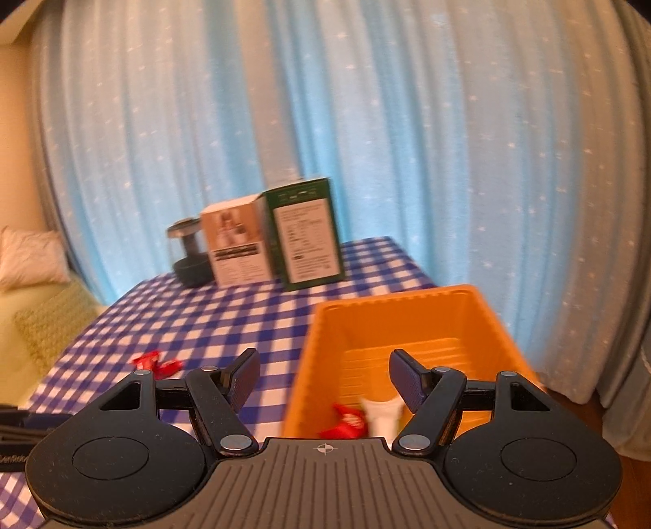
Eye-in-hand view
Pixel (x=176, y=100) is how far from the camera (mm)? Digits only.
813

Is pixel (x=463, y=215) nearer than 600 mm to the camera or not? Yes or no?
no

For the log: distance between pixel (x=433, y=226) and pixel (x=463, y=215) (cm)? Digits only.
9.5

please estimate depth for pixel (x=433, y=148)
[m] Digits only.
0.739

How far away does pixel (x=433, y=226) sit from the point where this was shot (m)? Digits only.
0.844

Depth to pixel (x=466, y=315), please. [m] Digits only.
0.355

